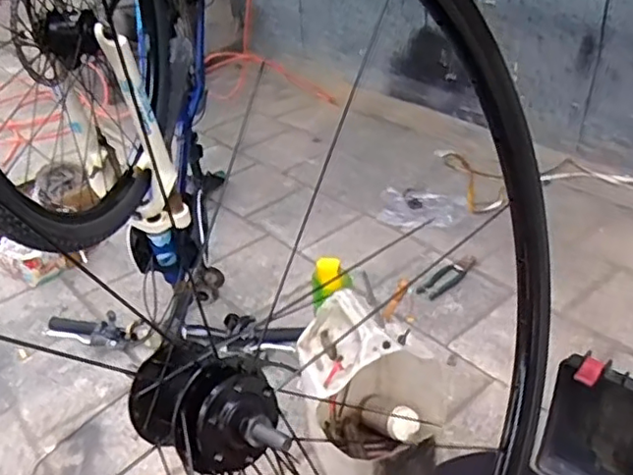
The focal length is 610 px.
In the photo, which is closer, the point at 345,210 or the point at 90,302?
the point at 90,302

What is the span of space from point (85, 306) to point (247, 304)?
1.281 ft

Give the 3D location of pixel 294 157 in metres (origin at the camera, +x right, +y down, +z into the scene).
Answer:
(-0.068, -0.246, 1.887)

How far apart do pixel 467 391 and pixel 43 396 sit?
0.840 m

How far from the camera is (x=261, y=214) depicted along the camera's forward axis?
175.6 centimetres

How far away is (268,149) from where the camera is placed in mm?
2256

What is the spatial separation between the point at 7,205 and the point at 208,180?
3.735ft

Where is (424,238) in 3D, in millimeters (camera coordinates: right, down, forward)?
(280, 4, 1596)

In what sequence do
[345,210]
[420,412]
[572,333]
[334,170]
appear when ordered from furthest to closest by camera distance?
[334,170], [345,210], [572,333], [420,412]

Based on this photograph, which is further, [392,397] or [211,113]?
[211,113]

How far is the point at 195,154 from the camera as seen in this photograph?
1.731 meters

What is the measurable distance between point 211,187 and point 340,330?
1.029 m

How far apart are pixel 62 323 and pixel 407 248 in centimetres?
86.0

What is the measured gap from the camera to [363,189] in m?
1.855

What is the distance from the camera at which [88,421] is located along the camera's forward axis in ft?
3.870

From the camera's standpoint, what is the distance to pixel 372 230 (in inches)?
65.99

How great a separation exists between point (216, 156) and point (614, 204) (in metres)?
1.205

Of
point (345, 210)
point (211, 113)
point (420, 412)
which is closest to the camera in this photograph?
point (420, 412)

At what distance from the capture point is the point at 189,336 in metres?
1.339

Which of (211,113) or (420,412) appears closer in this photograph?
(420,412)

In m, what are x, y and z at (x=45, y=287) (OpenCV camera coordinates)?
(-0.688, 0.126, 1.558)

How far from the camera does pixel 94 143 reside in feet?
3.411

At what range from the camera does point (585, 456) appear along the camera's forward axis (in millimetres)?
918
